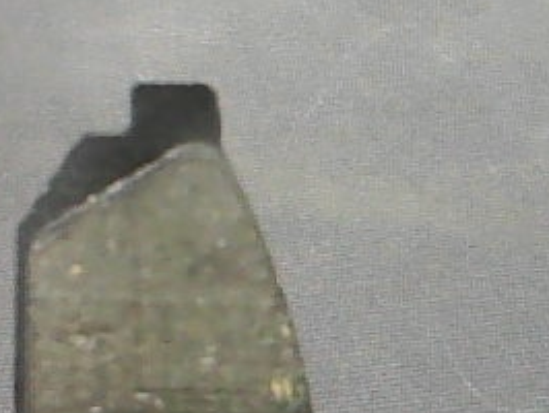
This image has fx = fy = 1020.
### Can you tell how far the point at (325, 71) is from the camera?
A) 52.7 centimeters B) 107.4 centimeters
A) 52.7 centimeters

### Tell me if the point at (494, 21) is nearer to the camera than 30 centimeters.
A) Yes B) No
B) No

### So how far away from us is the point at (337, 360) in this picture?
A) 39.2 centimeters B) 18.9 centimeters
A) 39.2 centimeters

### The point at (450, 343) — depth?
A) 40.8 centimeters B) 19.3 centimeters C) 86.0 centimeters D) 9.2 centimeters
A) 40.8 centimeters

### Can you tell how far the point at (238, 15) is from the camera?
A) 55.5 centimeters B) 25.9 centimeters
A) 55.5 centimeters

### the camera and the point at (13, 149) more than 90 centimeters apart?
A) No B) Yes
A) No

